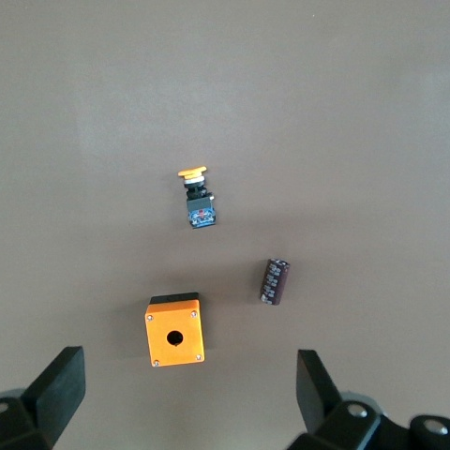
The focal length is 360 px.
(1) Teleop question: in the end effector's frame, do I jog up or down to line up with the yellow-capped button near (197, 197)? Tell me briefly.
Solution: Move the gripper up.
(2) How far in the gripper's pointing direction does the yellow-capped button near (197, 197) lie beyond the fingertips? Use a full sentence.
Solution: For the fingertips to be even with the yellow-capped button near (197, 197), the arm must advance 33.5cm.
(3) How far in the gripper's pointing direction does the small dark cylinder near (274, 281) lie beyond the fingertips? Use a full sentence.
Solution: For the fingertips to be even with the small dark cylinder near (274, 281), the arm must advance 34.7cm.
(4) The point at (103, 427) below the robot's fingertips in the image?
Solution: Yes.
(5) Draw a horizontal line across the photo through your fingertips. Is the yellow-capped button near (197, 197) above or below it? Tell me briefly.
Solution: The yellow-capped button near (197, 197) appears above the fingertips in the photo.
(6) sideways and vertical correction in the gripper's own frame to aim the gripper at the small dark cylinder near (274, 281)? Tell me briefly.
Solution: You'd move 9.4cm right and 5.9cm down.
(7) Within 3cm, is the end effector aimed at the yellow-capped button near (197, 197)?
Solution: No.
